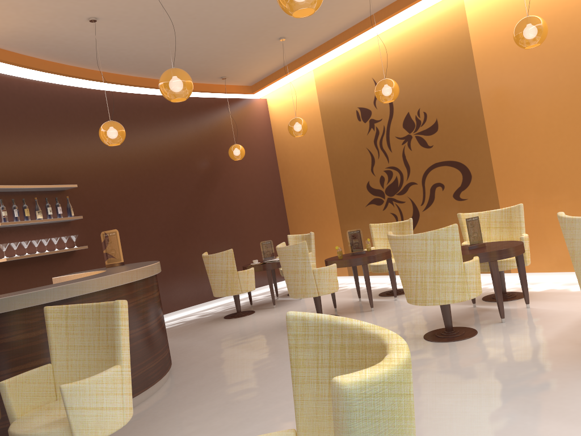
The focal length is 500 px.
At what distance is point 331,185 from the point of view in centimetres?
909

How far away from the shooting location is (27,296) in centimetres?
348

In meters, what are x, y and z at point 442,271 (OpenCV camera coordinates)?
(1.29, 0.45, 4.25)

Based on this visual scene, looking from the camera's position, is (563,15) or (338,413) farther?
(563,15)

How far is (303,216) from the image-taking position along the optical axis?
9856mm

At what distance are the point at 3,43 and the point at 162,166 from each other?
9.98ft

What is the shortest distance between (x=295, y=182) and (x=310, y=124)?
1.21 metres

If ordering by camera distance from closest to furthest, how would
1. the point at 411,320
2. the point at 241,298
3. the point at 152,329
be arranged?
the point at 152,329 → the point at 411,320 → the point at 241,298

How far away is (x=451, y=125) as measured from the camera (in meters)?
6.99

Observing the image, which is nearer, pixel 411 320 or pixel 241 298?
pixel 411 320

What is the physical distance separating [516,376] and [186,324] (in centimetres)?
522

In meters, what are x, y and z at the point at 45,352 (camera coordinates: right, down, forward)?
(-1.74, 0.95, 3.56)

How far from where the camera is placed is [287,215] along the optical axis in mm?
10258

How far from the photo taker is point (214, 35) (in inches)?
277

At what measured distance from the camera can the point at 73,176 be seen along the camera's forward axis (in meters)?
7.29

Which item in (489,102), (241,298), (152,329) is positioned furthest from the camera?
(241,298)

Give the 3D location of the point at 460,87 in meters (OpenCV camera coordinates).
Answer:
(2.30, -1.76, 6.81)

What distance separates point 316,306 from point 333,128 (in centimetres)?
382

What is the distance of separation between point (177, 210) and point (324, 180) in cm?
269

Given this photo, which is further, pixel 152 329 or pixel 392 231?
pixel 392 231

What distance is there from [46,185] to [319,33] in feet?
14.7

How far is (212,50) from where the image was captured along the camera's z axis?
7582 mm

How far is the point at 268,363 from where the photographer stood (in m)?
4.71
